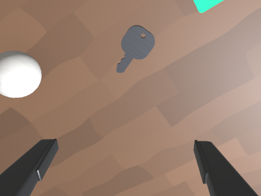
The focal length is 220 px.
How far away does the key seen at (135, 46) sit from the point where this was shot? I need it in mm. No need to be exact. Answer in a sentence.
The scene depth at the key seen at (135, 46) is 186 mm.
Check whether the point at (60, 187) lies at a greater depth than the point at (125, 18). (yes/no)
yes
Of the point at (190, 173) and the point at (251, 22), which lies nearer to the camera? Answer in a sentence.
Between the point at (190, 173) and the point at (251, 22), the lens is nearest to the point at (251, 22).
Estimate the true distance between the point at (251, 22) and the key seen at (135, 46). I need it in mm. No need to be exact. Answer in a sentence.
Taking depth into account, the point at (251, 22) and the key seen at (135, 46) are 99 mm apart.
Which is at a greater distance from the camera, the point at (79, 173) or the ball seen at (14, 74)? Answer in a sentence.
Of the pair the point at (79, 173) and the ball seen at (14, 74), the one farther out is the point at (79, 173).
Estimate the camera's range to the point at (165, 193). I need it in mm. No need to be exact. Answer in a sentence.
Measured from the camera, the point at (165, 193) is 281 mm away.
Does the point at (125, 6) sit beyond the 400 mm mark from the camera? (yes/no)
no
Tell me how far it is between the ball seen at (14, 74) and the point at (190, 173). I need it in mm. No need to be exact. Answer in a sentence.
The estimated distance from the point at (190, 173) to the ball seen at (14, 74) is 216 mm.
